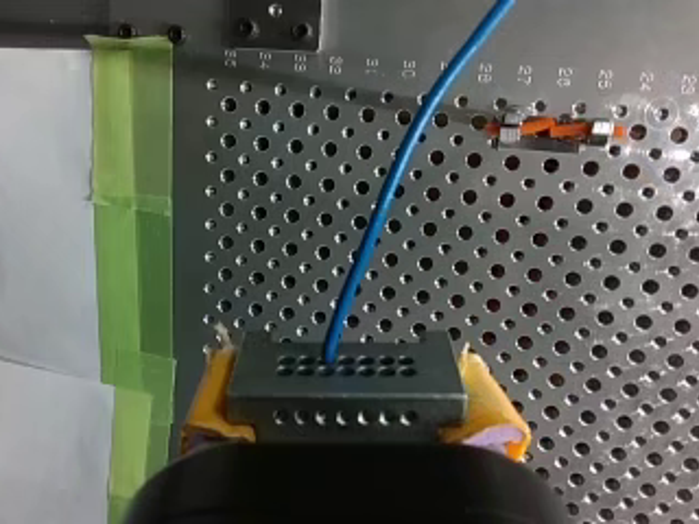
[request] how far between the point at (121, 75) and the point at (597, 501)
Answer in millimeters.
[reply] 375 mm
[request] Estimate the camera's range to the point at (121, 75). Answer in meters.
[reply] About 0.384 m from the camera.
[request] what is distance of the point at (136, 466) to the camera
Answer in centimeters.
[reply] 44.0 cm, roughly.
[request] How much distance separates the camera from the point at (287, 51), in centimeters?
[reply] About 35.9 cm.
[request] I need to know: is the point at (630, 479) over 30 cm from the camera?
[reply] yep
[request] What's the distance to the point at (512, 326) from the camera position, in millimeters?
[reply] I'd estimate 380 mm.
